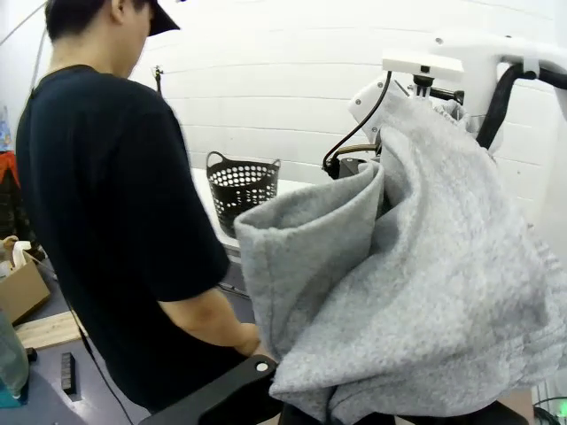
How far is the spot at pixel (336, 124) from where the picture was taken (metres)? 1.612 metres
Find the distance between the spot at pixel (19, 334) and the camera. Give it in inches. 61.8 inches
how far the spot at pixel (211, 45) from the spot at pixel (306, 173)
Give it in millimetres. 973 millimetres
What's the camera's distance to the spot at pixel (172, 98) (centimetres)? 197.7 centimetres
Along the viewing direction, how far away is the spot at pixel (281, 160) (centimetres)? 182.6 centimetres
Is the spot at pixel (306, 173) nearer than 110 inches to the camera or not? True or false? true
